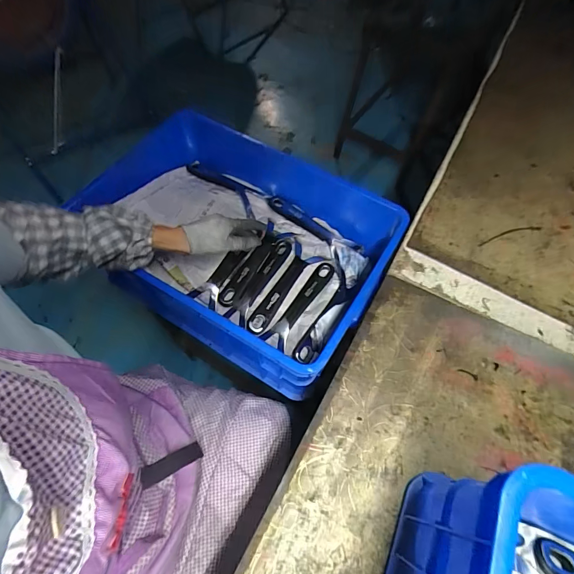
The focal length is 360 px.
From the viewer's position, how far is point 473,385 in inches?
18.38

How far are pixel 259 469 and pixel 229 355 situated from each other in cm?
21.0

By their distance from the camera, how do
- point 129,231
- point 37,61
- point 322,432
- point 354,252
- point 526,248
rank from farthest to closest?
point 37,61, point 354,252, point 526,248, point 129,231, point 322,432

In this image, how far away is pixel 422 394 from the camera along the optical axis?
0.46m

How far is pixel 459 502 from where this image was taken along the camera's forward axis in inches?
12.08

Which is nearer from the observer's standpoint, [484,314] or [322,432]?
[322,432]

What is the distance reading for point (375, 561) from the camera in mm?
381

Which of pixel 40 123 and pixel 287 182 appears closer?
pixel 287 182

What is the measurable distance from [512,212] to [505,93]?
0.36 meters

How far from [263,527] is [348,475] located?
0.11 m

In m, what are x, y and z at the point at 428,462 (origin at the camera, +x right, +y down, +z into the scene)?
(0.166, 0.205, 0.426)

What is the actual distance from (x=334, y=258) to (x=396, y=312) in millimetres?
240

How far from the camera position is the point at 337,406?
1.479ft

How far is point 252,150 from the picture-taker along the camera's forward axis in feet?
2.33

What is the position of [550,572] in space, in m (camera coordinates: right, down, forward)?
(0.237, 0.257, 0.326)

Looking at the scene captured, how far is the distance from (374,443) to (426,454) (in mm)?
62

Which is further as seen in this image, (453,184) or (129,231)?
(453,184)

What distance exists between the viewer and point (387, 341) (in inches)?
19.31

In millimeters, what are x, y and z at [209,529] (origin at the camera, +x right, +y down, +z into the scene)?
(-115, 361, 541)

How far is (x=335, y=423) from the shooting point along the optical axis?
1.450ft

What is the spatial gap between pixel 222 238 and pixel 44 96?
1244mm

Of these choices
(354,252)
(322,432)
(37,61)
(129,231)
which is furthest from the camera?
(37,61)

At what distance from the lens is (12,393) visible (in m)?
0.23
